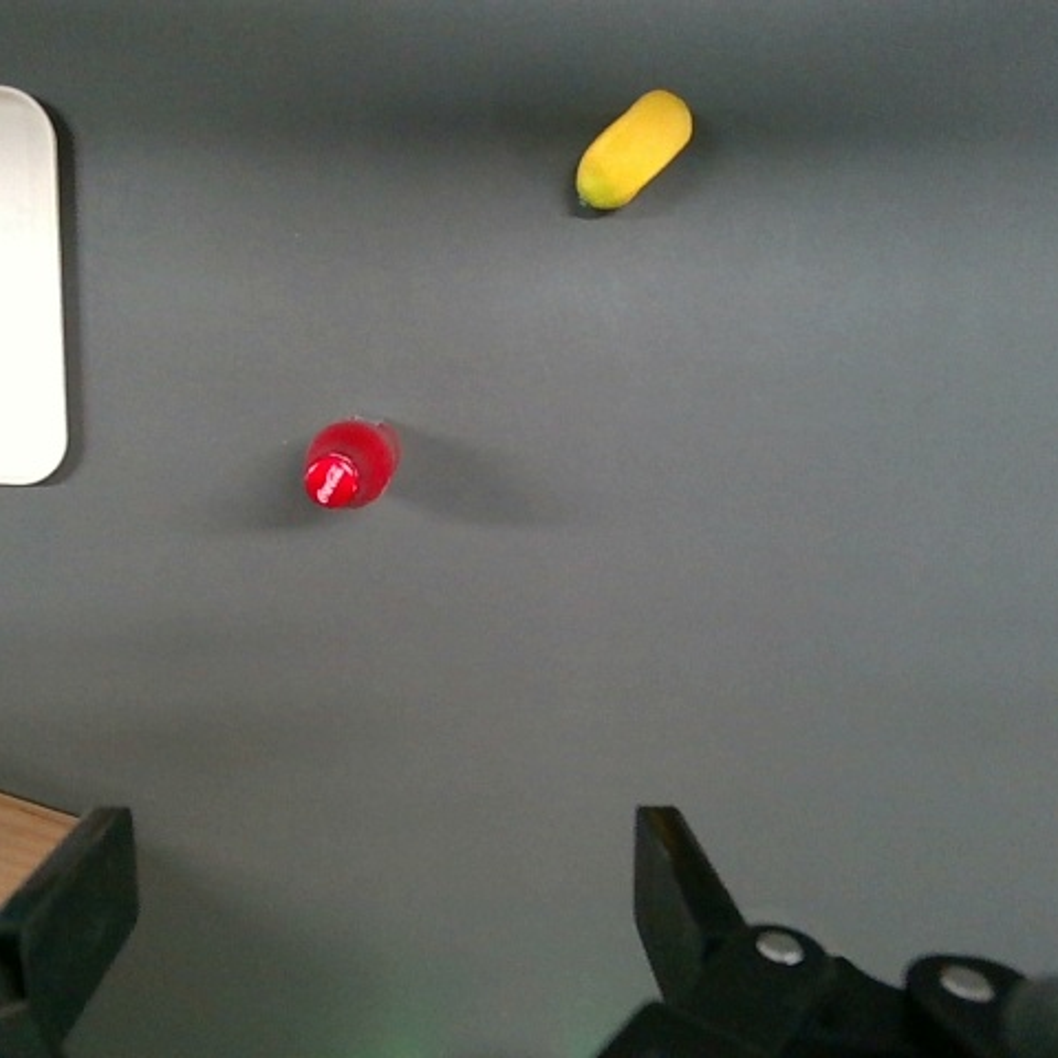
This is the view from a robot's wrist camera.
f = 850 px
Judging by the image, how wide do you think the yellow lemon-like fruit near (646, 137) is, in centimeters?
4.2 cm
